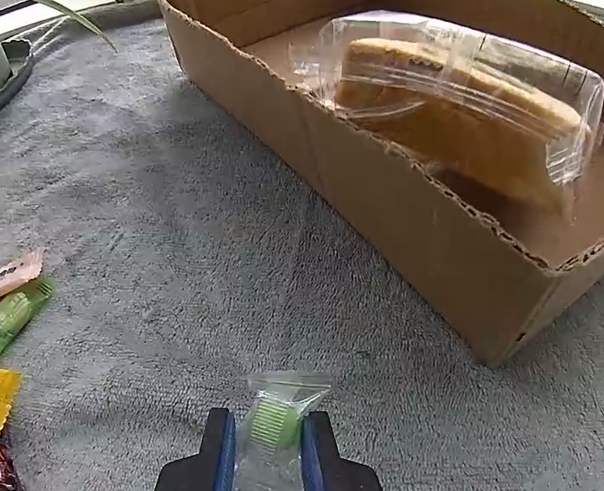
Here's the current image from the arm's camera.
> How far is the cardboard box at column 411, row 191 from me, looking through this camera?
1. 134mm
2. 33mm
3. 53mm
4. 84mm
1
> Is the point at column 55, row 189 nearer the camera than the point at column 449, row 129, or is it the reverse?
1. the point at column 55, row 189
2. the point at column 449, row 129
2
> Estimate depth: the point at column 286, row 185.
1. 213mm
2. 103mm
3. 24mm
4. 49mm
1
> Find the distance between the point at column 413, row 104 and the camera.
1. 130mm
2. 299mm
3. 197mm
1
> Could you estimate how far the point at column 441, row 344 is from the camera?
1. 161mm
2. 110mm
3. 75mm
1
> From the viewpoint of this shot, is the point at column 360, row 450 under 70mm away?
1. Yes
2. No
2
